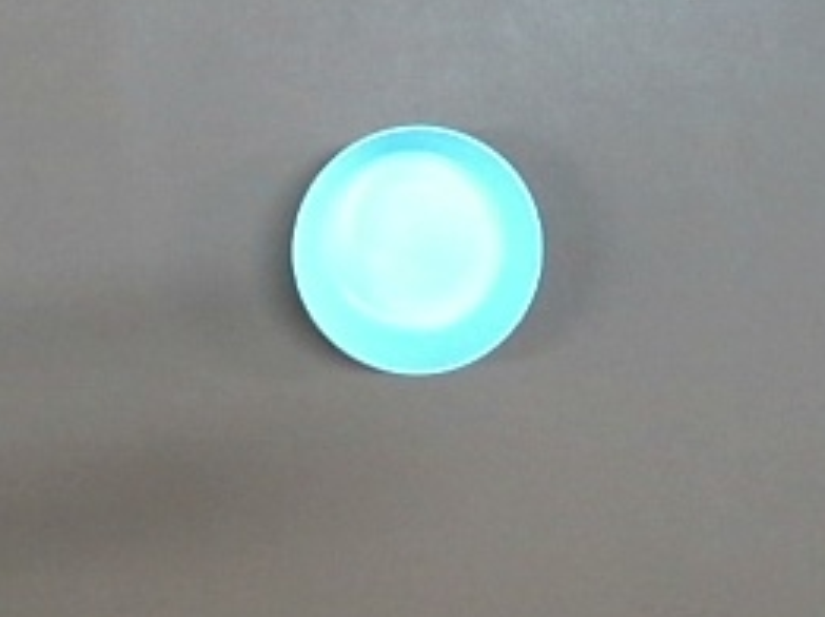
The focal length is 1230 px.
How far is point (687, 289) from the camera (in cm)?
63.0
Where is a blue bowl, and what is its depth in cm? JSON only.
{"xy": [415, 254], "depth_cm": 62.8}
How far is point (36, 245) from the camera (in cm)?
64.1
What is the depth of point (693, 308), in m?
0.631
